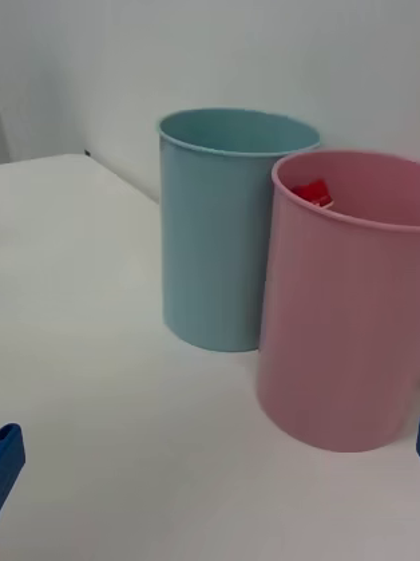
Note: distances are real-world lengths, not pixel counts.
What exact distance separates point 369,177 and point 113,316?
32.5cm

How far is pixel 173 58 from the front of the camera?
765mm

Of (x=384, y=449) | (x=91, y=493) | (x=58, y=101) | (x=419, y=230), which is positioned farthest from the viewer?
(x=58, y=101)

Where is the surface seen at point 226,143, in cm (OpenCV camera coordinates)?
(1.9, -15.5, 59.9)

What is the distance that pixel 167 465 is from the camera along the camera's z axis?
44.2cm

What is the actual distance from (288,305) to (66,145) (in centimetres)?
94.3

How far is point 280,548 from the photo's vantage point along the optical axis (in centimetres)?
38.4

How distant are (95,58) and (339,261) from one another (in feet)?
2.56

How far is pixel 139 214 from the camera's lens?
866mm

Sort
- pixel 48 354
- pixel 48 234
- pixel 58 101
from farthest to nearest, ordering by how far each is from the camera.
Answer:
pixel 58 101, pixel 48 234, pixel 48 354

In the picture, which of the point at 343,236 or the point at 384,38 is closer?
the point at 343,236

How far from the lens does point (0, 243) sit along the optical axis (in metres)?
0.75

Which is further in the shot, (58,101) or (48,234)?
(58,101)

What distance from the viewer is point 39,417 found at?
480 millimetres

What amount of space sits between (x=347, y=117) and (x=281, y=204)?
0.641ft

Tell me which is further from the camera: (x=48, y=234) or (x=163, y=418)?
(x=48, y=234)

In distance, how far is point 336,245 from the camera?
366 millimetres

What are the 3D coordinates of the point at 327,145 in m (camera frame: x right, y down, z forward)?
(0.127, -0.147, 0.570)

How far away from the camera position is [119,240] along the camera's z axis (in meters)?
0.79

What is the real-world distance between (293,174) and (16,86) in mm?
1186

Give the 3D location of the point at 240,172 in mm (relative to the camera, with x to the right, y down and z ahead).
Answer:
(26, -95, 461)

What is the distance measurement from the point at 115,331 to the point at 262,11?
399mm

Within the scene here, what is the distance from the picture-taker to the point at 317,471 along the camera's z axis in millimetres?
446
